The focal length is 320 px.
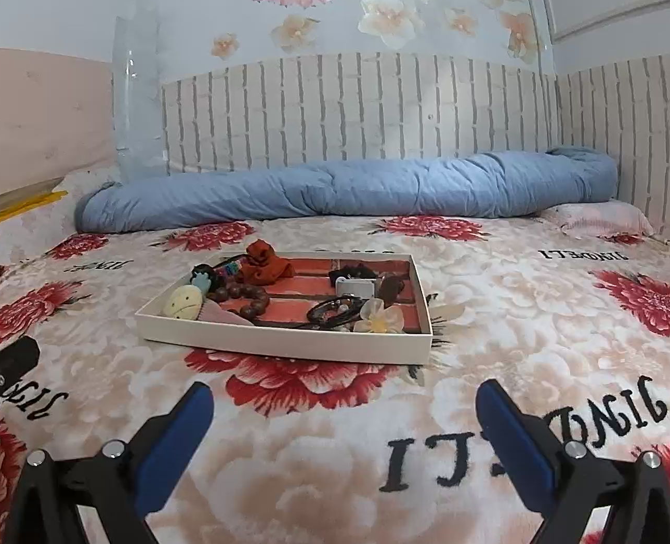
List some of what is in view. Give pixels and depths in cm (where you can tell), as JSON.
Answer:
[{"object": "brown bead bracelet", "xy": [245, 291]}, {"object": "pale cloth flower", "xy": [384, 317], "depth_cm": 32.7}]

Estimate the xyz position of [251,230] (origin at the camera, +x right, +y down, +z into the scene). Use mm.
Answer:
(-227, -115, 848)

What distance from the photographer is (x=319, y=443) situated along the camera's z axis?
210 millimetres

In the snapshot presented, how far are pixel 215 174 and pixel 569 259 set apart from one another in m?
1.10

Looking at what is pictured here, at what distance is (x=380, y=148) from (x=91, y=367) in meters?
1.25

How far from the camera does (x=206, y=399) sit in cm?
10.1

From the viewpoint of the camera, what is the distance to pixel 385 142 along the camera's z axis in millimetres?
1251

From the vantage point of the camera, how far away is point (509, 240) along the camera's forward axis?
2.173 feet

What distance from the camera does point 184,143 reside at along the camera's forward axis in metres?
1.27

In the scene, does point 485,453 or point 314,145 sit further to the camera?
point 314,145

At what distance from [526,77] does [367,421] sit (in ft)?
5.15

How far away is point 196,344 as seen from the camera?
1.054ft

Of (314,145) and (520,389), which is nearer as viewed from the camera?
(520,389)

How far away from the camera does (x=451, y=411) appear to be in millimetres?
231

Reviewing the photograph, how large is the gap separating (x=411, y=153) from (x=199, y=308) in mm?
1165

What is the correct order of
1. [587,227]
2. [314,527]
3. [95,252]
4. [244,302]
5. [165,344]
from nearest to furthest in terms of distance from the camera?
[314,527], [165,344], [244,302], [587,227], [95,252]

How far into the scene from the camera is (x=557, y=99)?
3.557 feet

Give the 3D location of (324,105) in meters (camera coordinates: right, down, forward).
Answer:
(-0.046, -0.695, 1.205)
